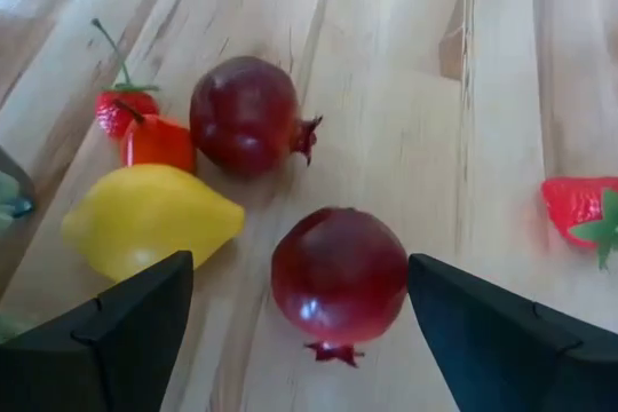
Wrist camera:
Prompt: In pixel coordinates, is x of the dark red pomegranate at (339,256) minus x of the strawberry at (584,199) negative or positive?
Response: negative

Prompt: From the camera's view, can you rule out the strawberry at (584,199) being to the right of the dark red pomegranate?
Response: no

